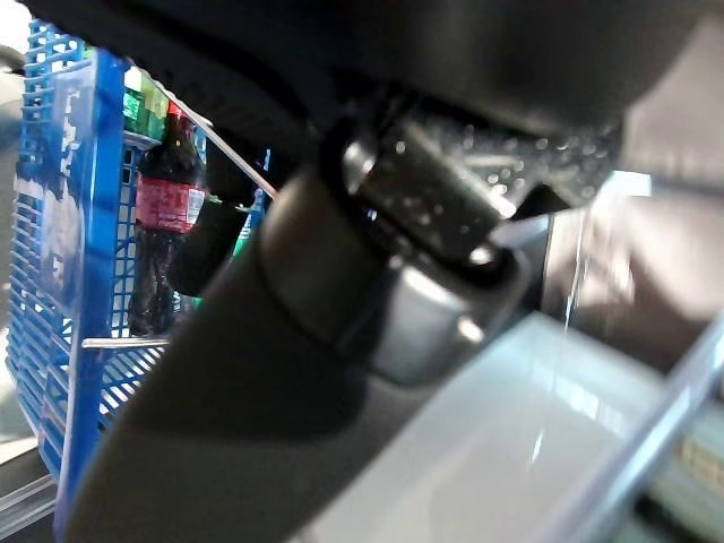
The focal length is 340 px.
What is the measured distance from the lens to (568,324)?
39.39 inches

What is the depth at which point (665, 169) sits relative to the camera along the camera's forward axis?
75.2cm

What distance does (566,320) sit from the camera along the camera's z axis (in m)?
0.983

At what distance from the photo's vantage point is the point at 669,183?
2.467ft

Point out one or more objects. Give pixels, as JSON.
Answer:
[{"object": "red label", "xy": [164, 210]}]

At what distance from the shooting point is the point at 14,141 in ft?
1.293

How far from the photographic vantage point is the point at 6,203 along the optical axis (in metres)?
0.409

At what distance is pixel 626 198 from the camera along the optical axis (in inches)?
32.75

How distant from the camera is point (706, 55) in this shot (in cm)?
64.9
